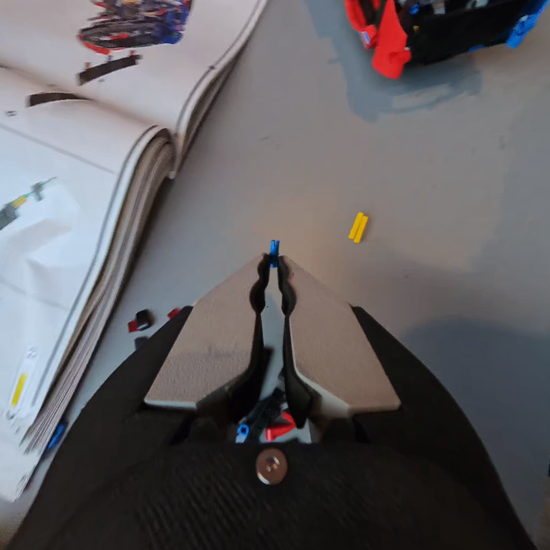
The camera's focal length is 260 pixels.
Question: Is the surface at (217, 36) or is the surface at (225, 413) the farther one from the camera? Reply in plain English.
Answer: Probably the surface at (217, 36).

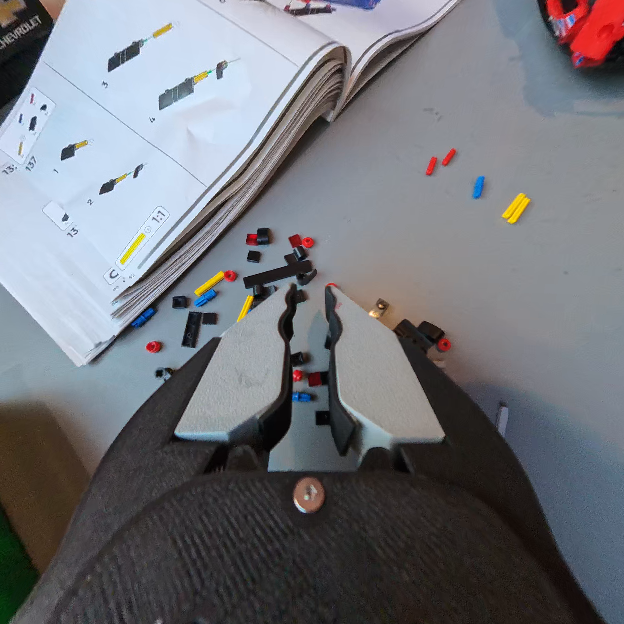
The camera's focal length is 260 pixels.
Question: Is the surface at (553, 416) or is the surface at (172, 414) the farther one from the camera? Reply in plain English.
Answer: Probably the surface at (553, 416).

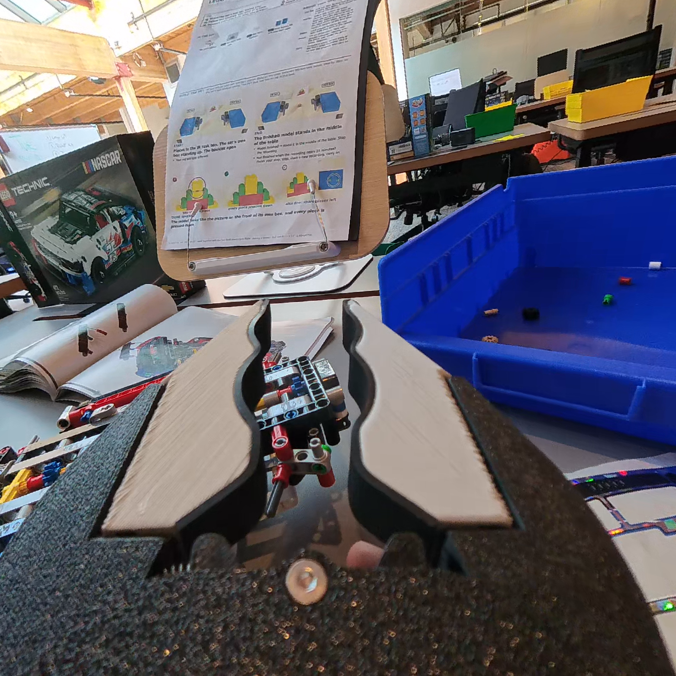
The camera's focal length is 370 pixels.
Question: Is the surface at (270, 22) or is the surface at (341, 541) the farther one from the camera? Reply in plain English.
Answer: Probably the surface at (270, 22).

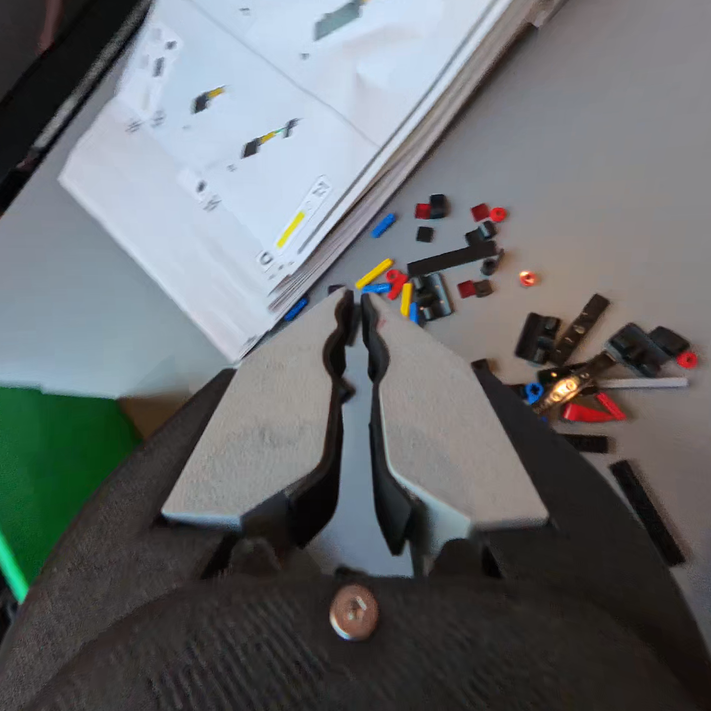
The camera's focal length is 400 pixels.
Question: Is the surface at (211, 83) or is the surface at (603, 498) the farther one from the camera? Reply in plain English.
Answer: Probably the surface at (211, 83).

